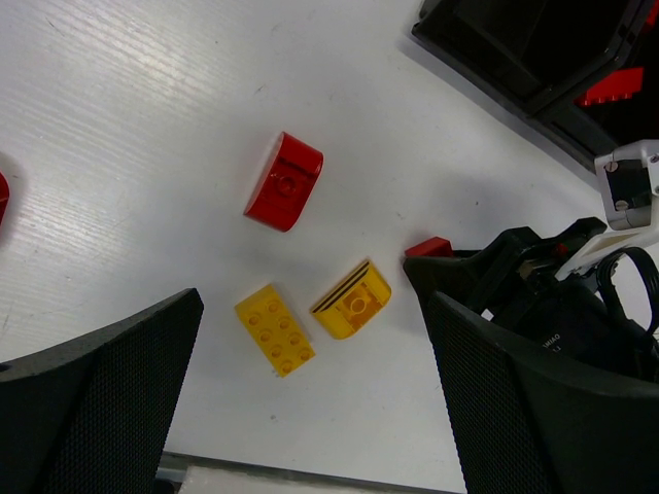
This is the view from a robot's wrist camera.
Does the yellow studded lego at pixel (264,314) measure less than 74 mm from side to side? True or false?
true

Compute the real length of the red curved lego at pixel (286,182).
approximately 59 mm

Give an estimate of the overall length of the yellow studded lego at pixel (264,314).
approximately 65 mm

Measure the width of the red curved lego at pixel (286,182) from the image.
approximately 34 mm

